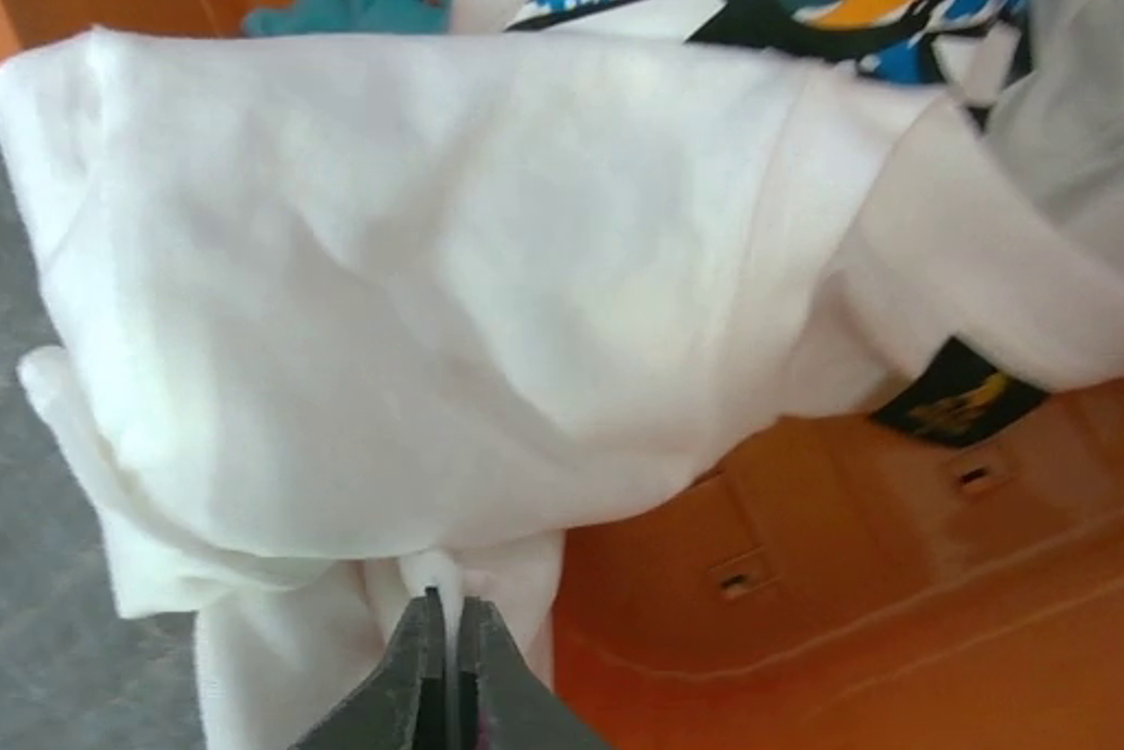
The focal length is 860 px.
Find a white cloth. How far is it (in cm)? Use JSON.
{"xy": [410, 308], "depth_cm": 16.4}
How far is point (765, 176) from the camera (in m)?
0.172
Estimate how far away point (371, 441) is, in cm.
15.4
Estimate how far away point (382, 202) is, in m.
0.160
